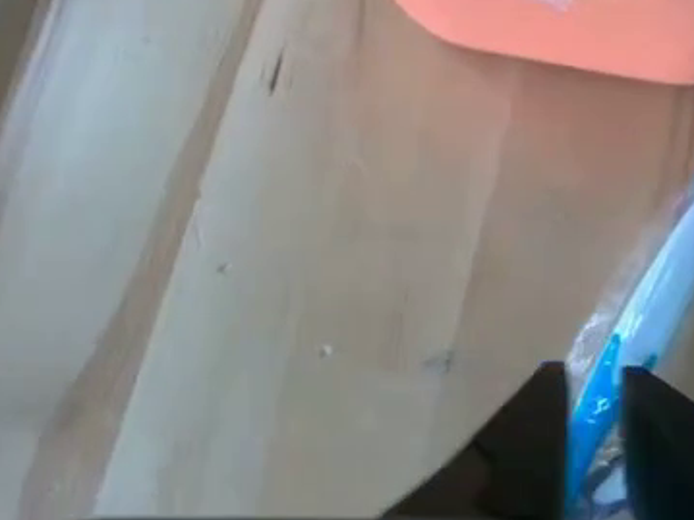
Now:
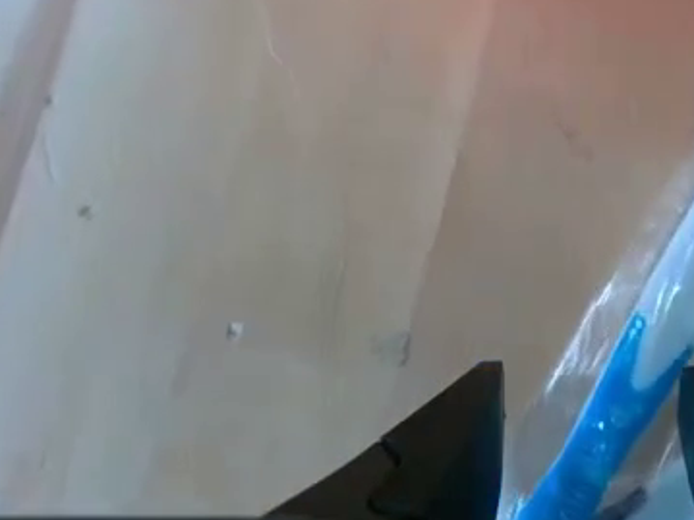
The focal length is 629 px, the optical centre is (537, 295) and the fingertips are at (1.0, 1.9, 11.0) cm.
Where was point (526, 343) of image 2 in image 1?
[537, 354]
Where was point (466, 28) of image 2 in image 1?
[487, 139]
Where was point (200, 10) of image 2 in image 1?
[304, 131]
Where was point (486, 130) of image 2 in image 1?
[502, 210]
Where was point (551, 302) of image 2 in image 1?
[554, 327]
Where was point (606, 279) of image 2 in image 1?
[591, 311]
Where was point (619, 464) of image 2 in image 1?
[604, 436]
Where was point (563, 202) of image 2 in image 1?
[559, 258]
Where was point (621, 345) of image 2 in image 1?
[604, 355]
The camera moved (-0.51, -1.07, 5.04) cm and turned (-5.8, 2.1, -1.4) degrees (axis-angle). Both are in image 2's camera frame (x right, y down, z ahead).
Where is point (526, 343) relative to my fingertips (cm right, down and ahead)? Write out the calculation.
Same point in image 1: (537, 354)
Lens distortion: small
Without the rotation = (537, 354) rotated by (5.8, -2.1, 1.4) degrees = (513, 290)
Disparity in y = 290 − 343 = -53 px
Pixels from centre = 290 − 295 = -5 px
Depth = (focal length × move down − pixels from centre × move ahead) ÷ disparity = (629 × (-1.07) − (-5) × 5.04) ÷ (-53) = (-673.03 − (-25.2)) ÷ (-53) = -647.83 ÷ (-53) = 12.2 cm
Right of the camera = (x − centre x) × depth ÷ focal length = (526 − 537) × 12.2 ÷ 629 = -0.2 cm
Down from the camera = (y − centre y) × depth ÷ focal length = (343 − 295) × 12.2 ÷ 629 = 0.9 cm
Offset = (right, down, depth) − fingertips = (-0.2, 0.9, 12.2) − (1.0, 1.9, 11.0) = (-1.2, -1.0, 1.2) cm
Between the fingers? maybe
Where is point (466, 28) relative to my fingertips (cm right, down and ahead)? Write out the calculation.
Same point in image 1: (487, 139)
Lens distortion: small
Without the rotation = (487, 139) rotated by (5.8, -2.1, 1.4) degrees = (467, 67)
Disparity in y = 67 − 28 = 39 px
Pixels from centre = 67 − 295 = -228 px
Depth = (focal length × move down − pixels from centre × move ahead) ÷ disparity = (629 × (-1.07) − (-228) × 5.04) ÷ 39 = (-673.03 − (-1149.12)) ÷ 39 = 476.09 ÷ 39 = 12.2 cm
Right of the camera = (x − centre x) × depth ÷ focal length = (466 − 537) × 12.2 ÷ 629 = -1.4 cm
Down from the camera = (y − centre y) × depth ÷ focal length = (28 − 295) × 12.2 ÷ 629 = -5.2 cm
Offset = (right, down, depth) − fingertips = (-1.4, -5.2, 12.2) − (1.0, 1.9, 11.0) = (-2.4, -7.1, 1.2) cm
Between the fingers? no
